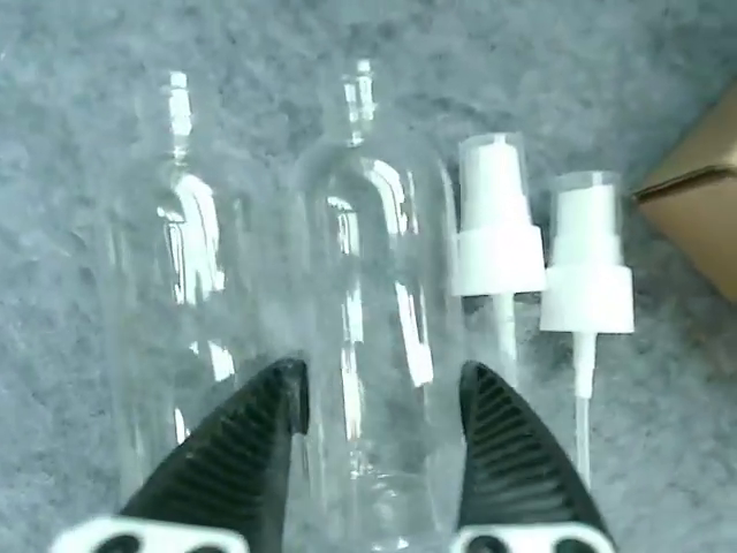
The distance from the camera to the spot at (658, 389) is 14.8 centimetres.
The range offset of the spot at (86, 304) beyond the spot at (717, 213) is 3.0 centimetres.
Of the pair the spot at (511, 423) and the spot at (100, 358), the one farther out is the spot at (100, 358).
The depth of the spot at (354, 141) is 14.7 centimetres.
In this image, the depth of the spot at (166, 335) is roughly 14.9 centimetres.
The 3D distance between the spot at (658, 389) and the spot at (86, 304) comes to 16.4 centimetres.
